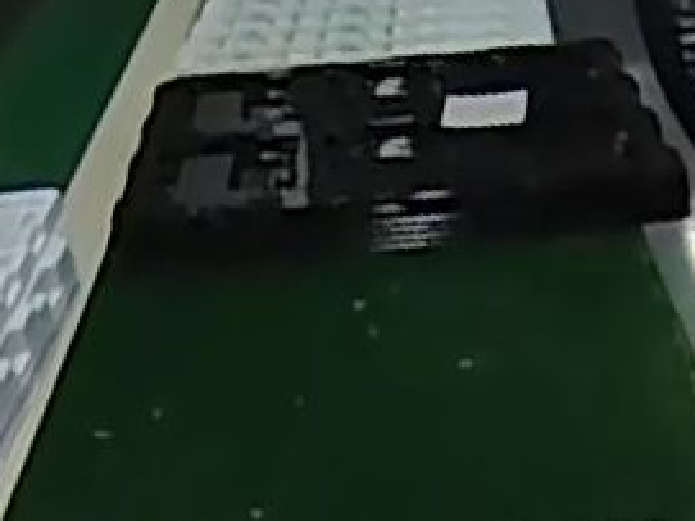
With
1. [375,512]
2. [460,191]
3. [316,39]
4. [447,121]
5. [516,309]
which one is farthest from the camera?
[316,39]

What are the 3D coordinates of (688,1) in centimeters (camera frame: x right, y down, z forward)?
(12.0, -9.1, 59.1)

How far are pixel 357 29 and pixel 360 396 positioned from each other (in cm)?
65.0

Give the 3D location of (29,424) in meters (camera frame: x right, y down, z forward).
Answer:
(-0.139, 0.072, 0.756)

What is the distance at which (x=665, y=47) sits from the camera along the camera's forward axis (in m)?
0.608

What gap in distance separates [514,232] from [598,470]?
0.726 ft

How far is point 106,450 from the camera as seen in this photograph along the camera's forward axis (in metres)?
0.750

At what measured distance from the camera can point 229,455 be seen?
0.746m

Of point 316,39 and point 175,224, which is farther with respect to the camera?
point 316,39

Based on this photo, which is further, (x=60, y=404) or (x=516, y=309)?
(x=516, y=309)

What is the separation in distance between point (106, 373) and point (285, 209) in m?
0.197

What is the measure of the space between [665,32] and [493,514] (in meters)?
0.232

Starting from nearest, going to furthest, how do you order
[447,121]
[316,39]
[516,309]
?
[516,309] → [447,121] → [316,39]

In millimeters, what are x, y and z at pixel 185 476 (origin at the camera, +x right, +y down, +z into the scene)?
(-70, 93, 746)

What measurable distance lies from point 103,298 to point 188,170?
6.25 inches

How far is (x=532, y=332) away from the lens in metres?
0.820

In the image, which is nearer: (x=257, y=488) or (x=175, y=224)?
(x=257, y=488)

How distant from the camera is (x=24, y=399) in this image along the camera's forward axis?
0.761 meters

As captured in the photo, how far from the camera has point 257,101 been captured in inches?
42.70

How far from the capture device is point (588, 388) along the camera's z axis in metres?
0.775

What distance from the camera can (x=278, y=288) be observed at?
2.790 feet

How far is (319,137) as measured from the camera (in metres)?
1.023

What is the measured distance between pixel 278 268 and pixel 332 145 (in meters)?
0.161
